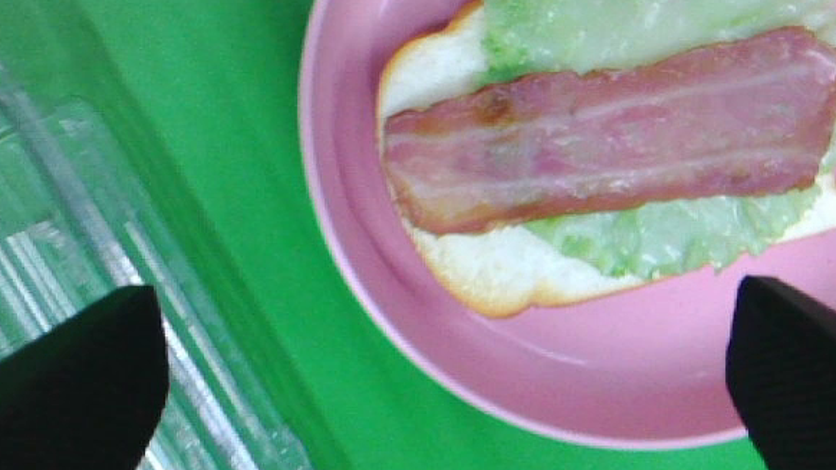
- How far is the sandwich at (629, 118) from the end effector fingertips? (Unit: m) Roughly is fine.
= 0.11
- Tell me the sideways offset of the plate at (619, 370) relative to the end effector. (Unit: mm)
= right by 61
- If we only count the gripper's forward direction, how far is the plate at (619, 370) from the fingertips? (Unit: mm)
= 100
